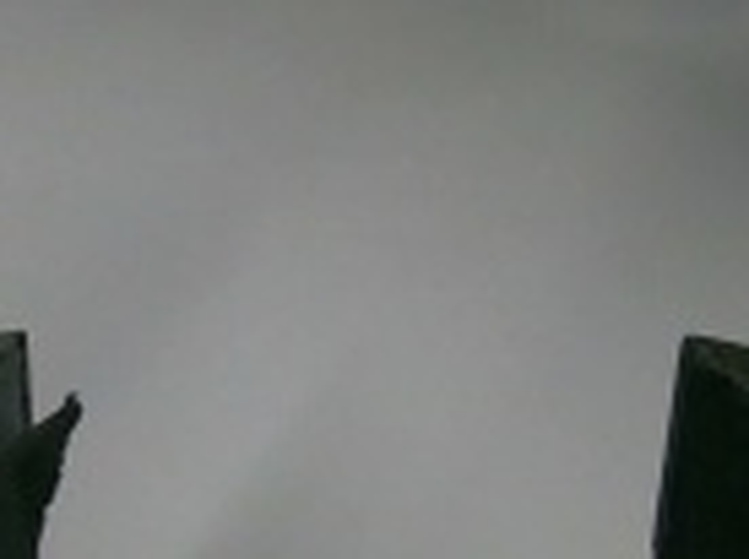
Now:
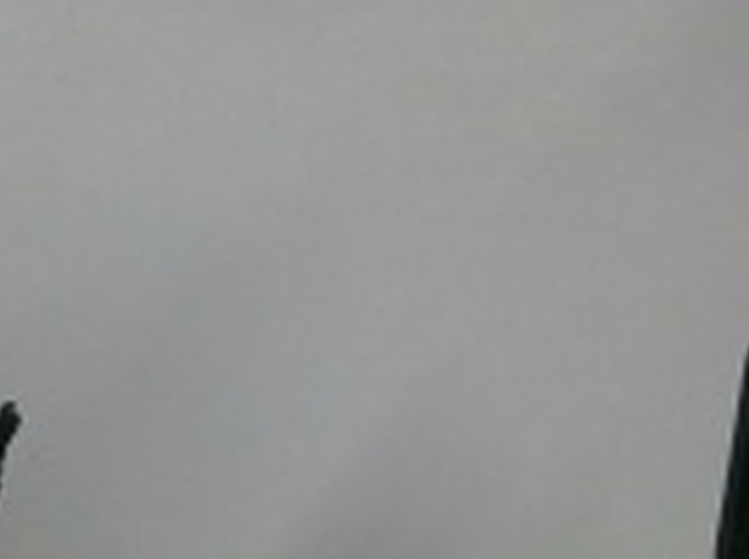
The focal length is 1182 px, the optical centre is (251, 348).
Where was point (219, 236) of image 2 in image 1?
[137, 220]
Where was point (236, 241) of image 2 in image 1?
[153, 225]
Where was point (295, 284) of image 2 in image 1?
[213, 266]
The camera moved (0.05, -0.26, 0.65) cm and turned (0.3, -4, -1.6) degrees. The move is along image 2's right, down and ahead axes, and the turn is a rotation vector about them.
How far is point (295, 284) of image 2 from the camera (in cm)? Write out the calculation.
In image 1: (213, 266)
Lens distortion: small
Without the rotation = (213, 266) rotated by (-0.3, 4, 1.6) degrees = (298, 272)
Parallax in y = 272 - 284 = -12 px
Pixels from centre = 272 - 348 = -76 px
Depth = (focal length × move down - pixels from centre × move ahead) / parallax = (1182 × (-0.26) - (-76) × 0.65) / (-12) = (-307.32 - (-49.4)) / (-12) = -257.92 / (-12) = 21.5 cm
